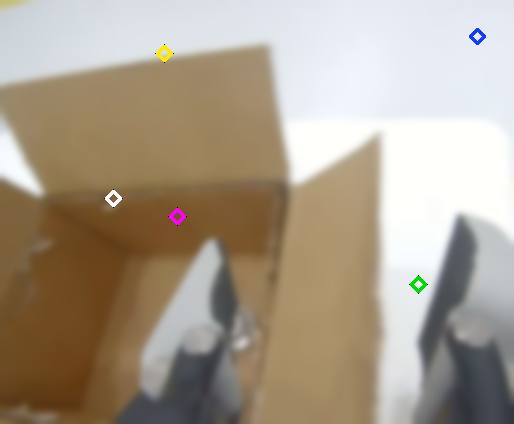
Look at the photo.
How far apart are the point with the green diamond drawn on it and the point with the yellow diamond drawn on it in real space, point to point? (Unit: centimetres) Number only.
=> 183.2
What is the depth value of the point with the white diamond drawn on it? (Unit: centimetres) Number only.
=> 46.1
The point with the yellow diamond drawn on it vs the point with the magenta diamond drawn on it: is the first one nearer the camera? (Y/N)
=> N
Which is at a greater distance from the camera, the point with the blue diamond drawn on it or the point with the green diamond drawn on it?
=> point with the blue diamond drawn on it
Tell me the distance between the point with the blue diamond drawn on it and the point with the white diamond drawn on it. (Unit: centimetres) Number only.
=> 154.8
